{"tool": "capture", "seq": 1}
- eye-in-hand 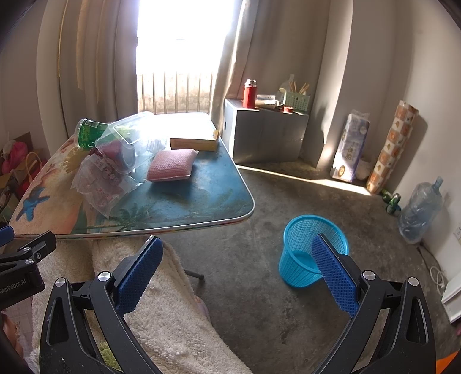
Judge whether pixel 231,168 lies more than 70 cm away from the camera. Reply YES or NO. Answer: NO
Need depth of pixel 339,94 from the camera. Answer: 96 cm
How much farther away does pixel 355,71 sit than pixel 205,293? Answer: 27 cm
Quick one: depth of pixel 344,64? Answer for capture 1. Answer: 82 cm
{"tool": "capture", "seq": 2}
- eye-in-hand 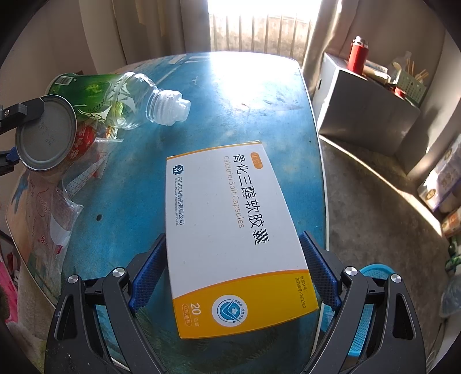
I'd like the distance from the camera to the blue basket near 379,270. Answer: 29 cm
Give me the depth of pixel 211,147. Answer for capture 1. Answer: 43 cm
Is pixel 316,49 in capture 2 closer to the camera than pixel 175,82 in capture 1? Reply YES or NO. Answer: YES
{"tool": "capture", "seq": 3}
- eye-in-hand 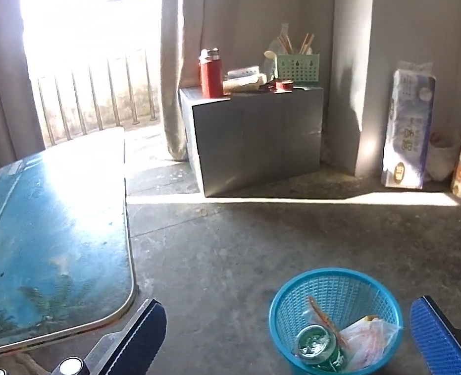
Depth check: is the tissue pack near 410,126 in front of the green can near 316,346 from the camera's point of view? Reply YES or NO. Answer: NO
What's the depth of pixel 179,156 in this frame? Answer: 158 cm
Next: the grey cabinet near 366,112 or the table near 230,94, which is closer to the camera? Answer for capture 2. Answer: the table
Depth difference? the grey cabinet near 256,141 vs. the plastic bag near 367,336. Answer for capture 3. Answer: 77 cm
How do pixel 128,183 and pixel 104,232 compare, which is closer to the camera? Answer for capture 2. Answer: pixel 104,232
